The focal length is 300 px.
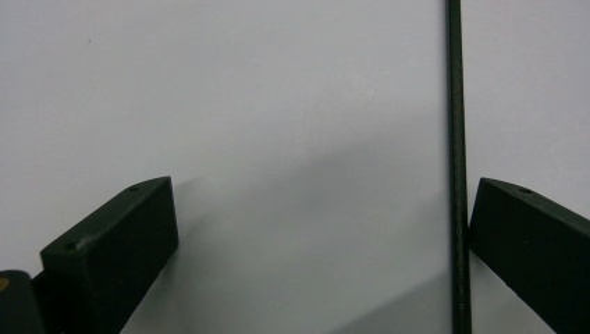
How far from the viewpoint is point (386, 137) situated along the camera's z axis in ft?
0.374

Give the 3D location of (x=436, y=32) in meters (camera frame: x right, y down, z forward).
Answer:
(0.063, -0.060, 0.133)

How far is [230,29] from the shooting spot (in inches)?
5.43

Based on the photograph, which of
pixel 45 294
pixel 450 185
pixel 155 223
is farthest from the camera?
pixel 450 185

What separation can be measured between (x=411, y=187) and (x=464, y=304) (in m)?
0.039

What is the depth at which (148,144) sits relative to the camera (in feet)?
0.387

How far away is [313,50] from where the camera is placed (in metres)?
0.131

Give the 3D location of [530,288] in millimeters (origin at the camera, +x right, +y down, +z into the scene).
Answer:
(54, 28, 68)

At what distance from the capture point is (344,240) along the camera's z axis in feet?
0.330

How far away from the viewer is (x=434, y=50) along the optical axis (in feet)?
0.423

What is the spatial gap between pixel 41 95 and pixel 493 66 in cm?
19.3

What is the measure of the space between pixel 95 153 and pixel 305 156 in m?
0.082

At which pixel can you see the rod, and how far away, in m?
[458, 167], 0.108 m

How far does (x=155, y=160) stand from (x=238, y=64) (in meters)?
0.053

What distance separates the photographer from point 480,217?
83 millimetres

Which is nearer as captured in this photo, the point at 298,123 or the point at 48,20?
the point at 298,123

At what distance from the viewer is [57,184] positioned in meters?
0.113

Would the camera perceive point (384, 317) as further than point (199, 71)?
No
